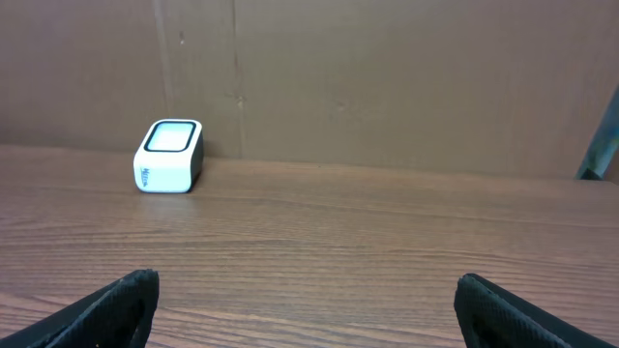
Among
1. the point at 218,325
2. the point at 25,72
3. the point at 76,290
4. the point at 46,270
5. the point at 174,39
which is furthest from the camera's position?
the point at 25,72

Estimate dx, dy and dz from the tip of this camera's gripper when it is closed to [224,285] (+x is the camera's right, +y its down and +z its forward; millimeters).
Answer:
(-88, 87, 241)

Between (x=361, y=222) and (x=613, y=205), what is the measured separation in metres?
0.443

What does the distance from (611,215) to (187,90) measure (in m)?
0.756

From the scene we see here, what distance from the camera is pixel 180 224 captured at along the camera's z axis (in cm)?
43.2

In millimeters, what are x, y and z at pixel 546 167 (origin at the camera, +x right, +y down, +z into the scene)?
(465, -10, 601)

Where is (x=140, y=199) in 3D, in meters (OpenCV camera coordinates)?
(-0.259, 0.042, 0.487)

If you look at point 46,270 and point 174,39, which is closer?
point 46,270

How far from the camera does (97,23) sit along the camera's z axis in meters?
0.564

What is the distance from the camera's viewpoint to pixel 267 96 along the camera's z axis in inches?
23.24

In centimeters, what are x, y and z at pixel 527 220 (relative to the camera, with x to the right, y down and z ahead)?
(33.4, 7.3, 47.0)

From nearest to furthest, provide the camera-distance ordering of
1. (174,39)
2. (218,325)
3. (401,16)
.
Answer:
(218,325) → (401,16) → (174,39)

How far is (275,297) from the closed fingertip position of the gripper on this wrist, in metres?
0.249

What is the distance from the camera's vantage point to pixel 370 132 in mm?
603

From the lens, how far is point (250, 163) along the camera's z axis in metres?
0.622

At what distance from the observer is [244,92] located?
592 mm

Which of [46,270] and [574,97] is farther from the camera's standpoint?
[574,97]

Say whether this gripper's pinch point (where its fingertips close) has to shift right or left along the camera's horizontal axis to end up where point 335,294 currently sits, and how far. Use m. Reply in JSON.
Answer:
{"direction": "right", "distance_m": 0.030}

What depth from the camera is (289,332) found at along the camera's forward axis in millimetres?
288

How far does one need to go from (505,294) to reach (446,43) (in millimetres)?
544

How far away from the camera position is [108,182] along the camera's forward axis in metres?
0.536

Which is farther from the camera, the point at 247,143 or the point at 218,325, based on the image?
the point at 247,143

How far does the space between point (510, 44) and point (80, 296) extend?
68.8cm

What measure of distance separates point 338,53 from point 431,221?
0.319 m

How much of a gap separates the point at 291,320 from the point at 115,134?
1.888 feet

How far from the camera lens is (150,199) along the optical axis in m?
0.488

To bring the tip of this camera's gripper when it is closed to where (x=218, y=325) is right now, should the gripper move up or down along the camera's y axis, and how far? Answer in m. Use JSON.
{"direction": "down", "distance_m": 0.108}
